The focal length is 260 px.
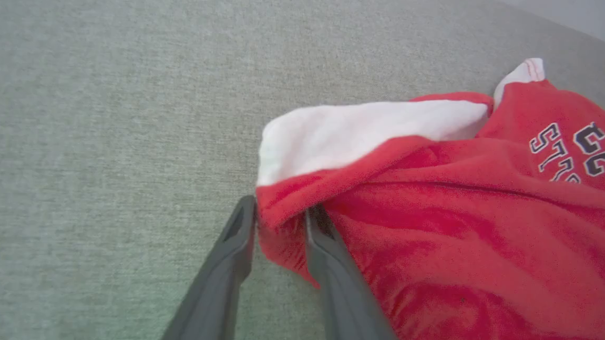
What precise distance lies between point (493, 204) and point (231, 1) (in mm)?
186

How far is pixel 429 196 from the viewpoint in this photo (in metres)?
0.113

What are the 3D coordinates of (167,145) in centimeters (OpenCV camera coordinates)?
(-6.1, -1.1, 11.3)

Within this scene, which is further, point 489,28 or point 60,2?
point 489,28

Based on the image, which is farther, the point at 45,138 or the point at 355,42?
the point at 355,42

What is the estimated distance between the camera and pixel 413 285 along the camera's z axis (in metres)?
0.104

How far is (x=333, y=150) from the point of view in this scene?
107mm

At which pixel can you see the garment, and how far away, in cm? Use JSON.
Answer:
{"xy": [480, 235], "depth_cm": 11.3}

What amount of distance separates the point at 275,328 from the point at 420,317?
0.058 m

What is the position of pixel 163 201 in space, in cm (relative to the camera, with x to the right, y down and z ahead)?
(-5.8, 1.3, 10.4)

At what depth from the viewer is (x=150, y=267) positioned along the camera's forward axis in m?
0.096

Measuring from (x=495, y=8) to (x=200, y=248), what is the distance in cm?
38.1

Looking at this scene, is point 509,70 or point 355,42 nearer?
point 355,42

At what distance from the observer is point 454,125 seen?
137 millimetres

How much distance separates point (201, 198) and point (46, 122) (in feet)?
0.251

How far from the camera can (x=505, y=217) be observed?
0.372 feet

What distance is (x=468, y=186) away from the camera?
0.384 ft

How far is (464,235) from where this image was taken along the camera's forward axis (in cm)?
11.2
